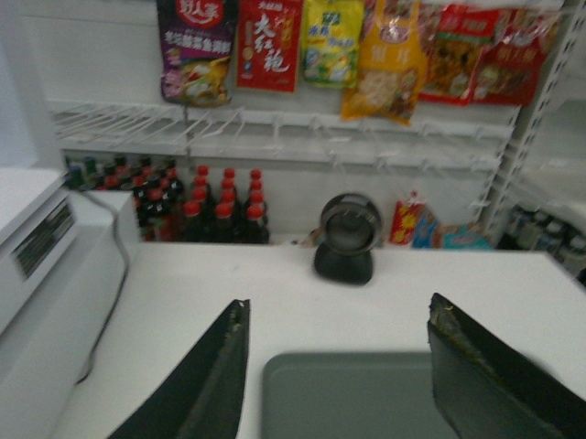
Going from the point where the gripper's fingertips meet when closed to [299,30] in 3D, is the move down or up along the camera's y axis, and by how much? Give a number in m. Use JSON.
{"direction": "up", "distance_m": 0.466}

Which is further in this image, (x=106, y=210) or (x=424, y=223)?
(x=424, y=223)

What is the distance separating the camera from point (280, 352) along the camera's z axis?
0.450m

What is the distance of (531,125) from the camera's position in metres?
1.036

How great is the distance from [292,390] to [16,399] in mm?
245

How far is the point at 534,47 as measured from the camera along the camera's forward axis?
869mm

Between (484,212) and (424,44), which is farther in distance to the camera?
(484,212)

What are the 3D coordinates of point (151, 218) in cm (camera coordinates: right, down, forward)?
(-35.8, -2.1, 87.9)

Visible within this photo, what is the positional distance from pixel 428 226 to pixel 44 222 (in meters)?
0.796

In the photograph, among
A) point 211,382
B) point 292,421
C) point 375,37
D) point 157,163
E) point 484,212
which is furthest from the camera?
point 484,212

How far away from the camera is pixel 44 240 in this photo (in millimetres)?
345

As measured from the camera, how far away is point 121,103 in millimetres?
913

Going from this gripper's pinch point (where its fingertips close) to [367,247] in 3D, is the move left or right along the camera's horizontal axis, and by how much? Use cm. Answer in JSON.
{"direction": "right", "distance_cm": 8.8}

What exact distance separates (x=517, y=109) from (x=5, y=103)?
3.664 ft

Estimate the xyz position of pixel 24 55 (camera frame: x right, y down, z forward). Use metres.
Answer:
(-0.324, -0.201, 0.430)

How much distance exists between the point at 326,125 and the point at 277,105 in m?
0.136

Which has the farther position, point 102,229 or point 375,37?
point 375,37

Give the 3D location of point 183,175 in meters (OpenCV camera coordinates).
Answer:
(-0.326, -0.144, 1.019)

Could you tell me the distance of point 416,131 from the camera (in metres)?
0.998

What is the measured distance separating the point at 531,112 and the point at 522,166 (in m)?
0.158

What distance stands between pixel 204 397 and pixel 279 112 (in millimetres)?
945

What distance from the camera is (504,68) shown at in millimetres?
899

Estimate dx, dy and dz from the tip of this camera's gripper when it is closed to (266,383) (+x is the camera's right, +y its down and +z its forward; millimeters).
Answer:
(-47, 148, 300)

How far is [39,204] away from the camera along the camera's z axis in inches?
13.34

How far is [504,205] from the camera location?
1157 millimetres

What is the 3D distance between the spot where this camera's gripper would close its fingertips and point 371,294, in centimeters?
47.2

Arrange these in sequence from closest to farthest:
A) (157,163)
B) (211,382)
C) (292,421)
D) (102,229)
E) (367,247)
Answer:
1. (211,382)
2. (292,421)
3. (102,229)
4. (367,247)
5. (157,163)
